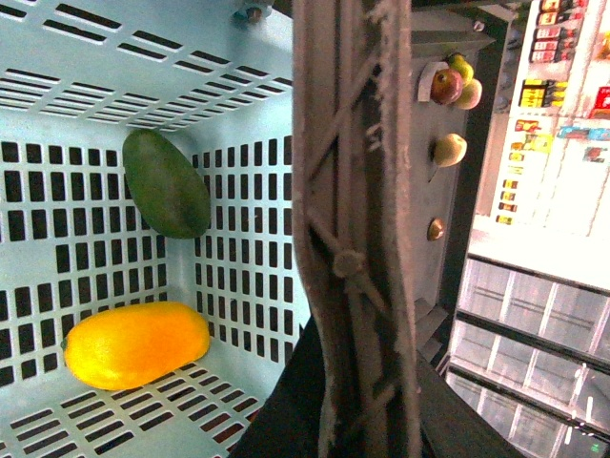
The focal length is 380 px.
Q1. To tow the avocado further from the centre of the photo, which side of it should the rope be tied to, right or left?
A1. Left

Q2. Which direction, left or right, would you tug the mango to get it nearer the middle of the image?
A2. Right

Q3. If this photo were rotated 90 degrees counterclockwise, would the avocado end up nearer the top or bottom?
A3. Bottom

